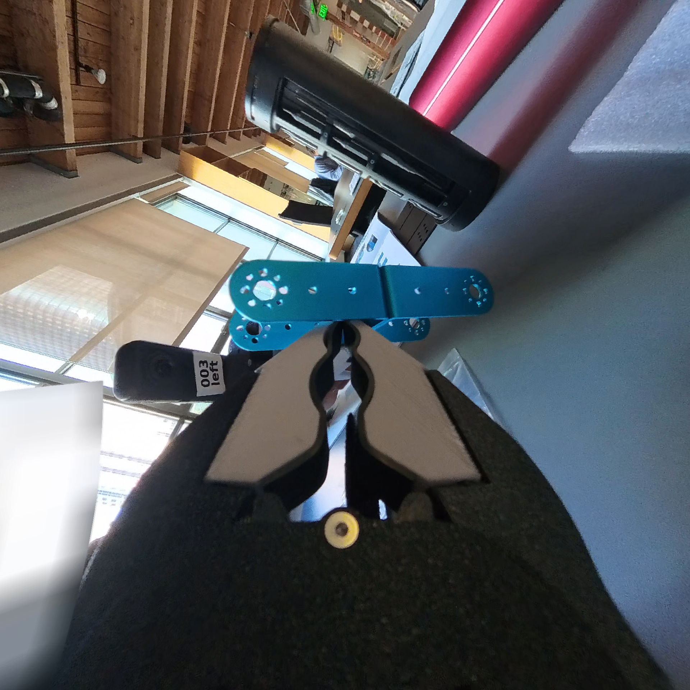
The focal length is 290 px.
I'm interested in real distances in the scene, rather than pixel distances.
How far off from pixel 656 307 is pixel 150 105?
5620 mm

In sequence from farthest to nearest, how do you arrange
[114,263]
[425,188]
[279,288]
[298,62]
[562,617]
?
[114,263], [425,188], [298,62], [279,288], [562,617]

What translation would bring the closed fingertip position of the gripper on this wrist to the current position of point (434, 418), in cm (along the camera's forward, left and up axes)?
(-7.4, -2.5, -3.5)

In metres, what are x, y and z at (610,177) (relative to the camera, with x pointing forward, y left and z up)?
(0.131, -0.120, 0.076)

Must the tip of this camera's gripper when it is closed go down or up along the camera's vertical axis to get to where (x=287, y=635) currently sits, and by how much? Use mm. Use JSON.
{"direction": "down", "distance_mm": 55}

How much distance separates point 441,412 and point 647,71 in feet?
0.602

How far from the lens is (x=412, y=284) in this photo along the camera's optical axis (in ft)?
0.437

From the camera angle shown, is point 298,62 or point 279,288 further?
point 298,62

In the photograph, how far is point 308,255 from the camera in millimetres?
4933

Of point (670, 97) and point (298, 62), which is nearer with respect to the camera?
point (670, 97)

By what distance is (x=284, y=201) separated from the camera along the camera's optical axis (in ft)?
14.473

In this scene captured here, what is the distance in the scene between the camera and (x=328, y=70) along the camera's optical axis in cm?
17.7

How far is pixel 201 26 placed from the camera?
454.8cm

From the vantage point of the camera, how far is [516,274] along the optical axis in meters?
0.164

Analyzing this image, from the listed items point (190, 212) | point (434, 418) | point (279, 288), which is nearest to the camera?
point (434, 418)

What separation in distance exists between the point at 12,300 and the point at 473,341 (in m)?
2.706

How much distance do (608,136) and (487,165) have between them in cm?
8.5

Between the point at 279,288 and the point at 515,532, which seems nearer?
the point at 515,532

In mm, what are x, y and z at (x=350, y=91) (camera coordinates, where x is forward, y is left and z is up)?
(182, -3, 159)

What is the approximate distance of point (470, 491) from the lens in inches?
2.41

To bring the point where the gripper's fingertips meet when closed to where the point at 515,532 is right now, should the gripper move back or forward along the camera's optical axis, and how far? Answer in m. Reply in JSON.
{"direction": "back", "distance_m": 0.098}

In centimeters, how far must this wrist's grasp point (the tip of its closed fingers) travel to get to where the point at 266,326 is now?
4.1

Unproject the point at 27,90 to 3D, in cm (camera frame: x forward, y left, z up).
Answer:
(209.1, 229.3, 184.2)

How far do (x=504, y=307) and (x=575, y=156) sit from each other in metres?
0.086

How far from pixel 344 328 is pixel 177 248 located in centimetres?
347.9

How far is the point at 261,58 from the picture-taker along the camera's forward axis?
0.558 feet

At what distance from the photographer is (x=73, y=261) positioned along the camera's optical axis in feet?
7.344
